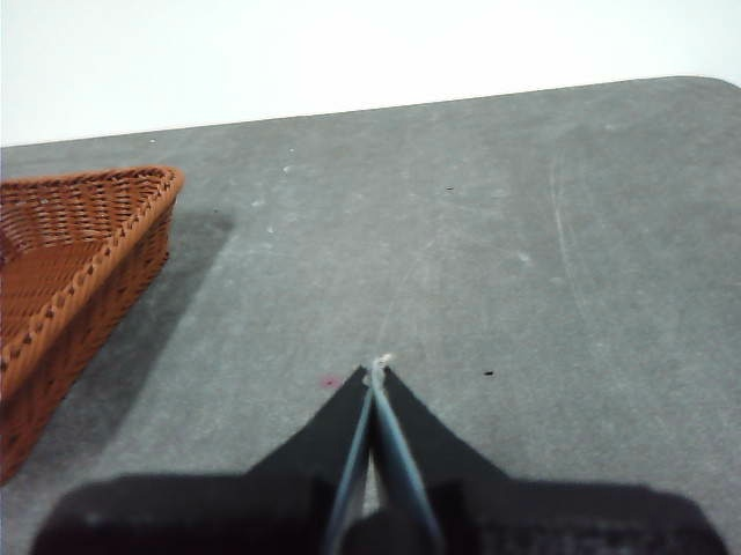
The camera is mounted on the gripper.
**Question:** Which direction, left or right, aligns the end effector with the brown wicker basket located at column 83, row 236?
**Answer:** Pretty sure it's left.

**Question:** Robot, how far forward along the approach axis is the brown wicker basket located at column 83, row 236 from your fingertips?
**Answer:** Around 31.2 centimeters to go.

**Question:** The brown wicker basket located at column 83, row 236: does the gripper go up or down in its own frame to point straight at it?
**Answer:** You'd move down.

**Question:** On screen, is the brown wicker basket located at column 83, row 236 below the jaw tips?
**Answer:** No.

